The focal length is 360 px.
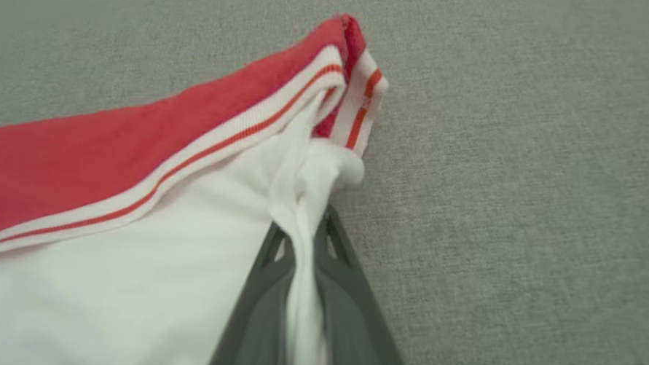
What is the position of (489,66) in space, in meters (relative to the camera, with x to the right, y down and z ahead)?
(0.083, -0.058, 0.188)

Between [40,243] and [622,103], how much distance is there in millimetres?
259

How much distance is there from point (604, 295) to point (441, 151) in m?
0.074

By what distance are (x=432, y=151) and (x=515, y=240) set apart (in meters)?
0.047

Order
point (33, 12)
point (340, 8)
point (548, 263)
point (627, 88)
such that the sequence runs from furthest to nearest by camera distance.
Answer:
point (33, 12)
point (340, 8)
point (627, 88)
point (548, 263)

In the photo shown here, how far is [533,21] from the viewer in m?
0.210

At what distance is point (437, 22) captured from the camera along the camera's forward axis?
0.214 meters

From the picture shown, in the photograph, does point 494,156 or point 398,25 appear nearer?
point 494,156

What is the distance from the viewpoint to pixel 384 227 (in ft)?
0.455

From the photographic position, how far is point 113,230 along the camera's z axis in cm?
13.7

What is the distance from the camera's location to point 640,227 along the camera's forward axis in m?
0.134

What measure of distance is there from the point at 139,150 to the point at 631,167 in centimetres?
20.8

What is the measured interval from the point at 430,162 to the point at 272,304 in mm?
105

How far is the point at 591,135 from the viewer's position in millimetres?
159

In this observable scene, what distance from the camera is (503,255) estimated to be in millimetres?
130

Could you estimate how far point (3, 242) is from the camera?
0.445 ft

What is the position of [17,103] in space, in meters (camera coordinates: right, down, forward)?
(-0.183, -0.048, 0.195)

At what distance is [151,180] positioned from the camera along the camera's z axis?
0.483ft

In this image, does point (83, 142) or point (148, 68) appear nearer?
point (83, 142)

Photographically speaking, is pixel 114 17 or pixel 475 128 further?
pixel 114 17

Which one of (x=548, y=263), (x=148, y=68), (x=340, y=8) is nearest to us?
(x=548, y=263)

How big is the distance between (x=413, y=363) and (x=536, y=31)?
0.187 m

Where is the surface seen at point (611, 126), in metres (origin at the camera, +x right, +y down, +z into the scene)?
(0.122, -0.024, 0.162)
